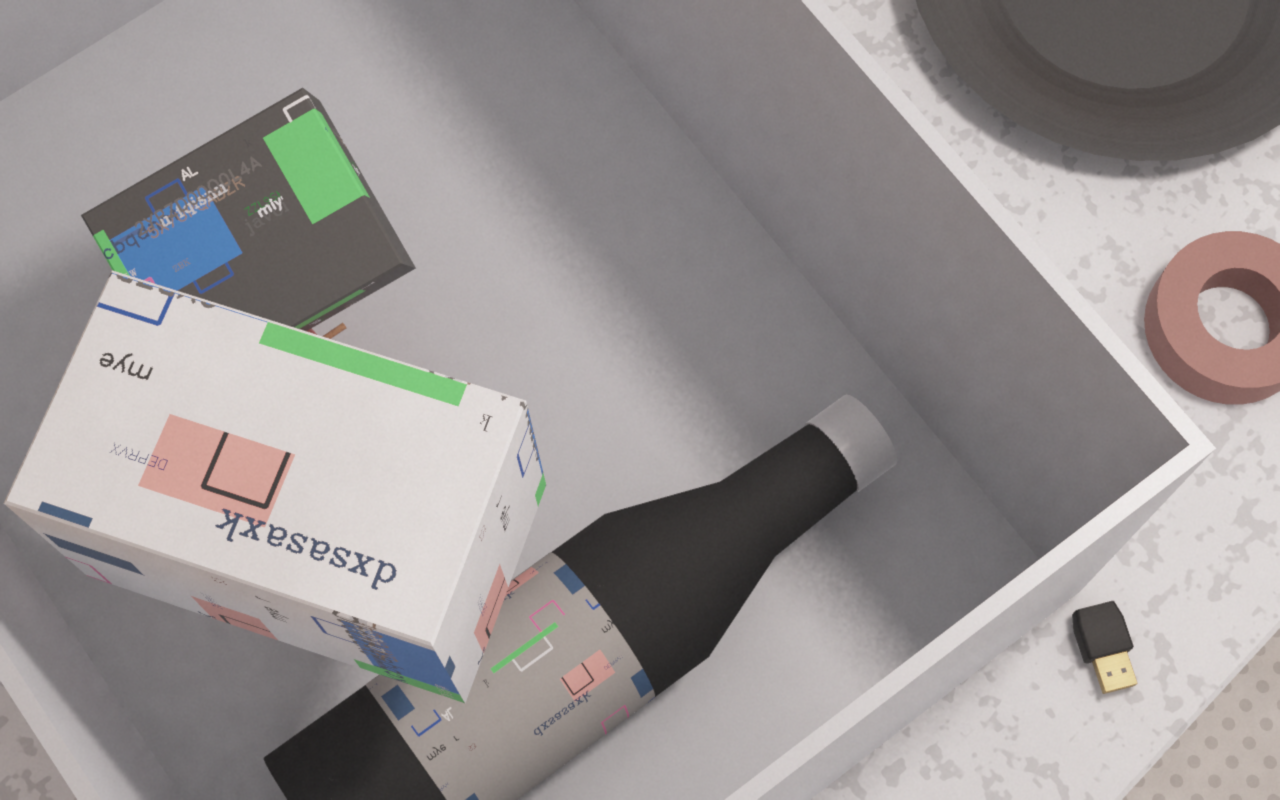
If you measured straight from pixel x=230, y=530 to the USB stick seen at x=1105, y=645 with a ruler, what would you get? Tell me briefly.
The straight-line distance between pixel x=230, y=530 and the USB stick seen at x=1105, y=645 is 32.3 cm.
Taking 40 cm as the threshold, is pixel x=476, y=70 beyond it from the camera? (yes/no)
Yes.
How much distance separates the camera from pixel x=448, y=390? Tell me briefly.
Pixel x=448, y=390 is at a depth of 52.2 cm.
Next, the distance between pixel x=1049, y=572 and pixel x=258, y=699. Tell me briefly.
The Euclidean distance from pixel x=1049, y=572 to pixel x=258, y=699 measures 29.4 cm.
